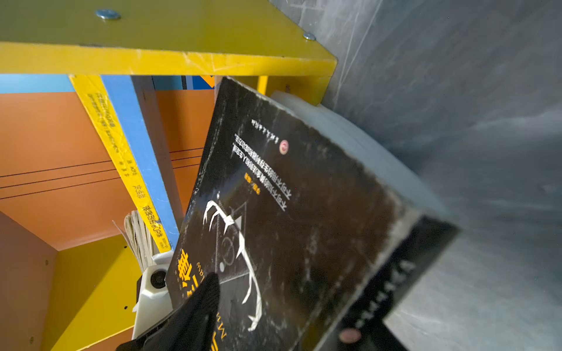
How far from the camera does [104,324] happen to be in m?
0.392

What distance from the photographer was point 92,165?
560 millimetres

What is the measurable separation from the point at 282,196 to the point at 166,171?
0.449 feet

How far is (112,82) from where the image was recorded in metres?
0.099

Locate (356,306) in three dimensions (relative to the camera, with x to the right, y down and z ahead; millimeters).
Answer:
(26, 40, 62)

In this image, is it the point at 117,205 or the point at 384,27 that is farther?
the point at 117,205

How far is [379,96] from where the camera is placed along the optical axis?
0.123 m

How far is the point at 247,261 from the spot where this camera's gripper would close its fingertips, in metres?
0.019

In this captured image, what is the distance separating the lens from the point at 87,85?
0.320 ft

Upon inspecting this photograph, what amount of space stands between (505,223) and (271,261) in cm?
10.2

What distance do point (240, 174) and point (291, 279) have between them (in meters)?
0.061

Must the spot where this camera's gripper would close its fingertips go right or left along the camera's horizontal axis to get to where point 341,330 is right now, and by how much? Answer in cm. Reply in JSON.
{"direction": "right", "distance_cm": 2.4}

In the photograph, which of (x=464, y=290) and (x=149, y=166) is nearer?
(x=464, y=290)

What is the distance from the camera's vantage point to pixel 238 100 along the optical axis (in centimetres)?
12.2

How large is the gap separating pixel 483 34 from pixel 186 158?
71.4 cm

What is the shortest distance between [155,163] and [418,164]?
0.557 feet

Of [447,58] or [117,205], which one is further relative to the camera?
[117,205]

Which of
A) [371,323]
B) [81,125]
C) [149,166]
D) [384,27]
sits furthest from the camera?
[81,125]

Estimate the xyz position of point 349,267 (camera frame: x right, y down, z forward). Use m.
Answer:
(0.025, 0.030, 0.064)

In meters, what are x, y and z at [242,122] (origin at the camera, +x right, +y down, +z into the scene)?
(-0.019, -0.027, 0.118)

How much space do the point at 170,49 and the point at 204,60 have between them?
0.053 feet

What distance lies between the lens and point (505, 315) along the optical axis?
8.8 cm

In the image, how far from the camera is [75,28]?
9.1 centimetres

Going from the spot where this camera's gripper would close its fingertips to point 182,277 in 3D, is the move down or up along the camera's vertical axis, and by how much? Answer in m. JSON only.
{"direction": "down", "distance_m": 0.040}

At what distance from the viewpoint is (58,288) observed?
410mm

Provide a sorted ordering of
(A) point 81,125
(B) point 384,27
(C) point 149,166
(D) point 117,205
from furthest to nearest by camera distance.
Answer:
(D) point 117,205 → (A) point 81,125 → (C) point 149,166 → (B) point 384,27

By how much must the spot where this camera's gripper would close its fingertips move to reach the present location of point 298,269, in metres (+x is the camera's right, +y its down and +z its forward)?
(0.011, -0.012, -0.014)
